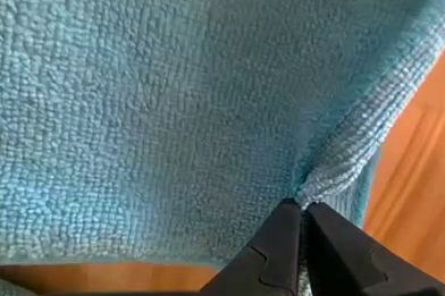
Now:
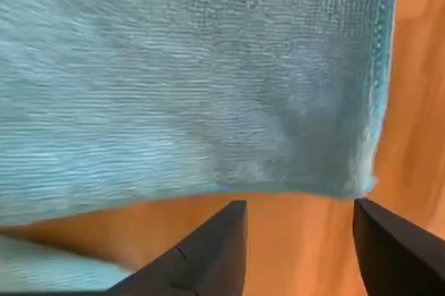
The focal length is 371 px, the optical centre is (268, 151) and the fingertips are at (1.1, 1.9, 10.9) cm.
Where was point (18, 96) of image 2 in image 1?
[16, 118]
